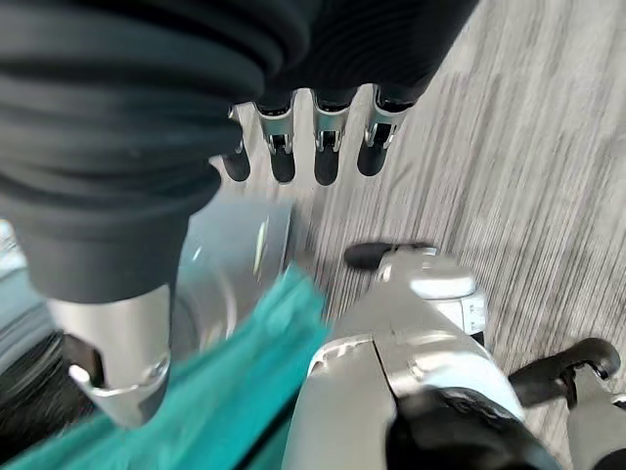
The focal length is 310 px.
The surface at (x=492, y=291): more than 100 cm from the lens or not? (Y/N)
N

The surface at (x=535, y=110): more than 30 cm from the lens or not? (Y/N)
Y

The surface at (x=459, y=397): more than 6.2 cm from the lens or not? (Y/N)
Y

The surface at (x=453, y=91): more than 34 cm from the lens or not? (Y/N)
Y

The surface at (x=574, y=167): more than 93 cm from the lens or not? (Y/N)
N

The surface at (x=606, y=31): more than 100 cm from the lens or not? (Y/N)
N

